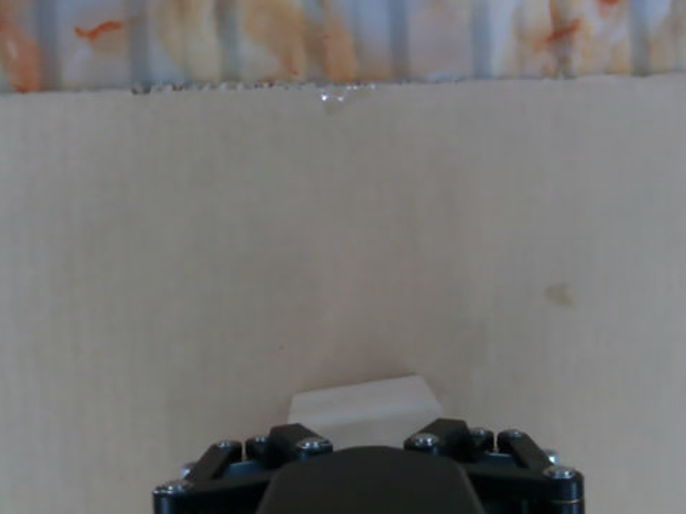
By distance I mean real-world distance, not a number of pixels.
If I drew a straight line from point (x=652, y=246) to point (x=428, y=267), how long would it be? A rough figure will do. 11 cm
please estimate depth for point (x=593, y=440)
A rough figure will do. 32 cm
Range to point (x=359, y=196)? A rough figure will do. 31 cm
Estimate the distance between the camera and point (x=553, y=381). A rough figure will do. 31 cm
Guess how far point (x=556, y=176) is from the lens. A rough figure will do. 31 cm
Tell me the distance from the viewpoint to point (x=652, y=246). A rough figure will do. 31 cm
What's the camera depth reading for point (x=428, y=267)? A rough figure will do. 31 cm
